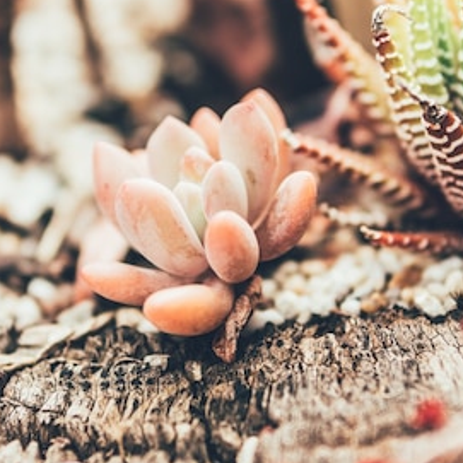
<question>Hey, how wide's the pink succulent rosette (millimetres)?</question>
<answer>51 millimetres</answer>
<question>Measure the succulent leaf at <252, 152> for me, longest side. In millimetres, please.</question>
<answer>24 millimetres</answer>
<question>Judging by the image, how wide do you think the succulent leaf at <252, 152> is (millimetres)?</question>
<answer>12 millimetres</answer>
